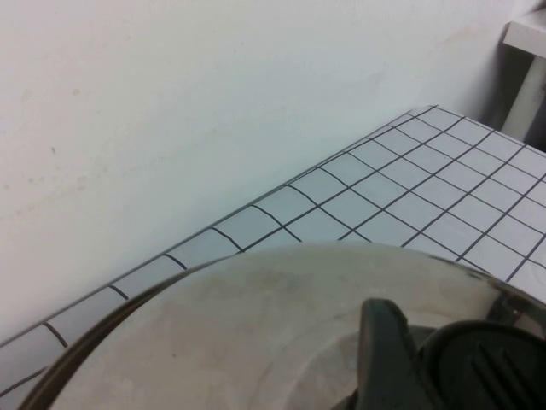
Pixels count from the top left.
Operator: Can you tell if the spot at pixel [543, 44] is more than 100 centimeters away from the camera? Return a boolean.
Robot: False
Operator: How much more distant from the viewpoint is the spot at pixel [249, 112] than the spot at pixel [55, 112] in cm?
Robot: The spot at pixel [249, 112] sits deeper in the scene than the spot at pixel [55, 112], by 12.8 centimeters.
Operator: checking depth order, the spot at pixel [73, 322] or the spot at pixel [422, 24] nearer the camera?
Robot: Weighing the spot at pixel [73, 322] against the spot at pixel [422, 24] for camera distance, the nearer is the spot at pixel [73, 322].
